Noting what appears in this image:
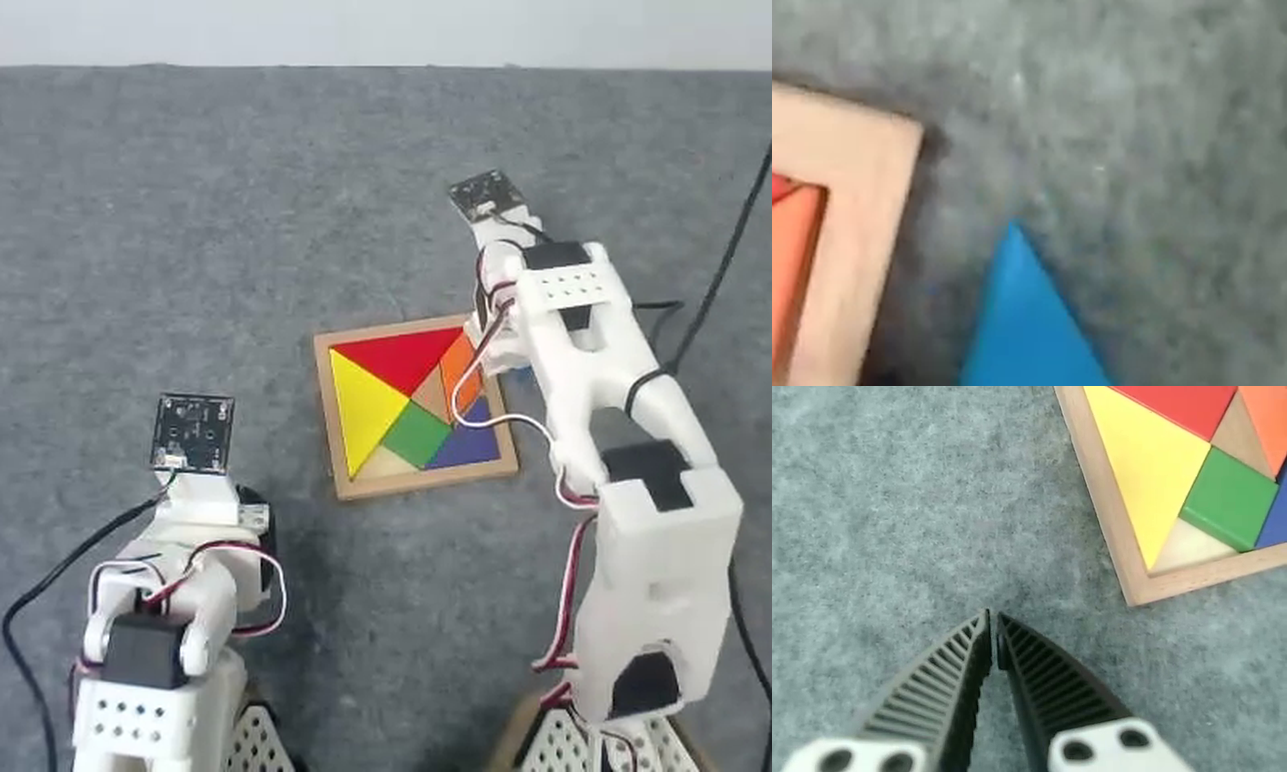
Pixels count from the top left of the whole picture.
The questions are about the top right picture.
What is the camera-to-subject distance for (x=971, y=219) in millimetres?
115

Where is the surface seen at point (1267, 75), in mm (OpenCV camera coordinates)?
(32, -16, 117)

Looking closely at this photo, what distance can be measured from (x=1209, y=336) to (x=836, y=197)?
58 millimetres

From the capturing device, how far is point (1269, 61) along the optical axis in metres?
0.116

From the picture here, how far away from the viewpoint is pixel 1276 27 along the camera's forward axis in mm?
116

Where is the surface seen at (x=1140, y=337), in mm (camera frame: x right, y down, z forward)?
(16, 21, 121)

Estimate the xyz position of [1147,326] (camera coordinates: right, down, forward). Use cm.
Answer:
(1.7, 2.0, 12.1)

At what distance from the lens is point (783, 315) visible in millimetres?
105

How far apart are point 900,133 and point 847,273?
0.020 metres

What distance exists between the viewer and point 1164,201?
11.8 cm

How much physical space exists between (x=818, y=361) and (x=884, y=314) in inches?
0.52

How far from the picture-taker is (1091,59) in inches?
4.47

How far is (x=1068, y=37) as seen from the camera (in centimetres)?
11.3

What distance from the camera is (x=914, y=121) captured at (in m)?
0.112

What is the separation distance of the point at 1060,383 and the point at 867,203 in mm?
36

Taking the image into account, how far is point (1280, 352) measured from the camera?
124 millimetres

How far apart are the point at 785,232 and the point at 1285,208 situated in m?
0.070

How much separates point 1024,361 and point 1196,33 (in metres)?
0.050
